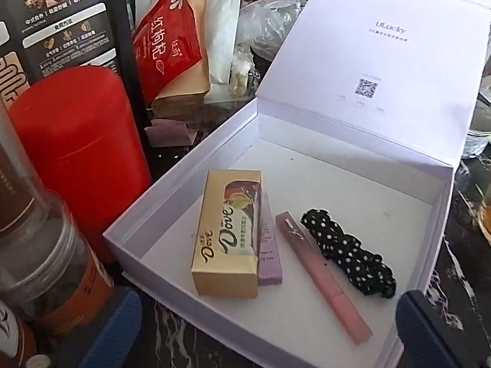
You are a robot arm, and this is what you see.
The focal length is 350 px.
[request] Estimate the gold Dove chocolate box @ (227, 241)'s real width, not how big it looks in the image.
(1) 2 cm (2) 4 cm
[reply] 2
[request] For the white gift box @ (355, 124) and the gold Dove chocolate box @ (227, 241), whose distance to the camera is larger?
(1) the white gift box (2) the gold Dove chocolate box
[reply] 1
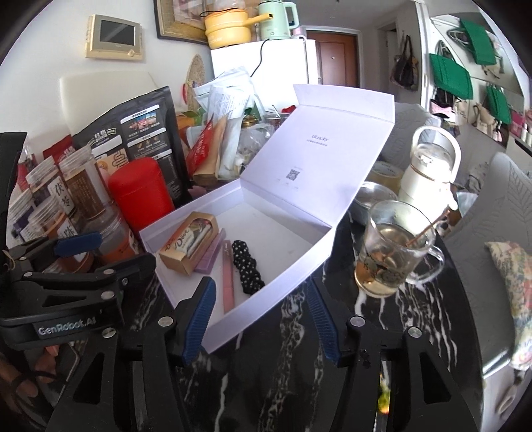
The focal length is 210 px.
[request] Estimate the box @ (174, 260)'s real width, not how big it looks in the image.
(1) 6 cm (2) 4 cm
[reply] 1
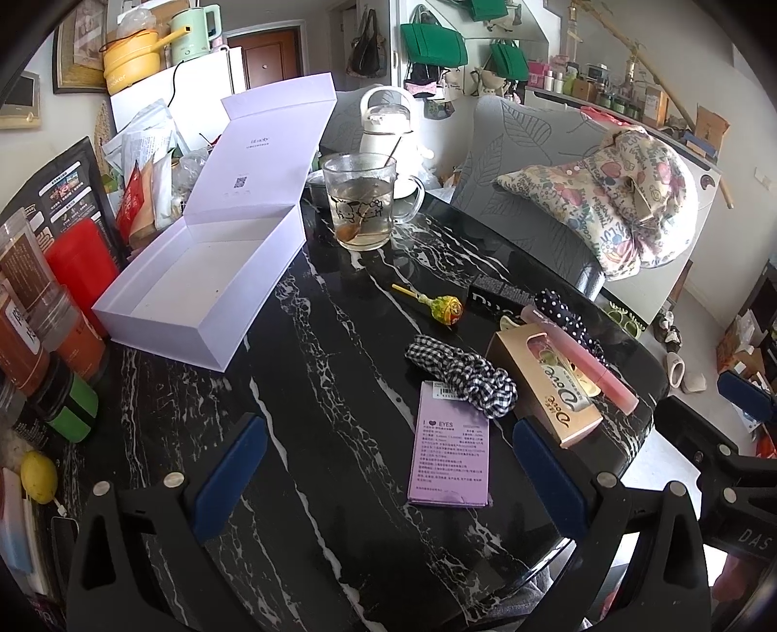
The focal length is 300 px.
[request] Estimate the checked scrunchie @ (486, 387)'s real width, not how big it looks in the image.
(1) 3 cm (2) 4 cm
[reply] 1
